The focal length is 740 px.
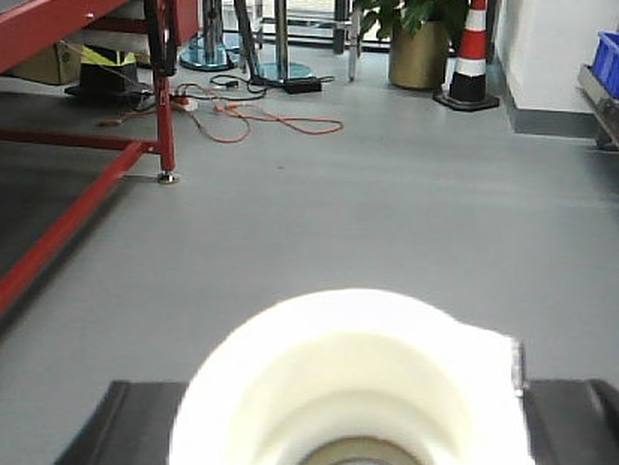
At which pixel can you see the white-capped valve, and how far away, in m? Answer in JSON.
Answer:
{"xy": [357, 452], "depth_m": 0.112}

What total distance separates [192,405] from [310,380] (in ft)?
0.059

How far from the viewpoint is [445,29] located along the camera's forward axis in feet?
10.798

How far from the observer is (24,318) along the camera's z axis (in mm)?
1946

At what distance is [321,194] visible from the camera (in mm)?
2552

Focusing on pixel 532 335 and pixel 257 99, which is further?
pixel 257 99

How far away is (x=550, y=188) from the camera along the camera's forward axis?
2609 millimetres

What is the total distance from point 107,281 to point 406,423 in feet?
6.784

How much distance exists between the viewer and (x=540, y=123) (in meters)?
3.002

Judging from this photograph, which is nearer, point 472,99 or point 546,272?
point 546,272

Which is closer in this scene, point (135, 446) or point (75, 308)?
point (135, 446)

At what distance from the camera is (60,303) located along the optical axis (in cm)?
200.4

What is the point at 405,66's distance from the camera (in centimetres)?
341.0

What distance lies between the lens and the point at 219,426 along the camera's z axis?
3.94 inches

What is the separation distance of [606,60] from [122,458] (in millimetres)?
2758

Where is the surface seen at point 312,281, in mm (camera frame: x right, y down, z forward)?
(8, 139, 2088)

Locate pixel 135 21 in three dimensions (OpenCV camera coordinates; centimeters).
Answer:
(-53.6, -65.3, 234.4)

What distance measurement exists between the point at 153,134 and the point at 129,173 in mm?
303
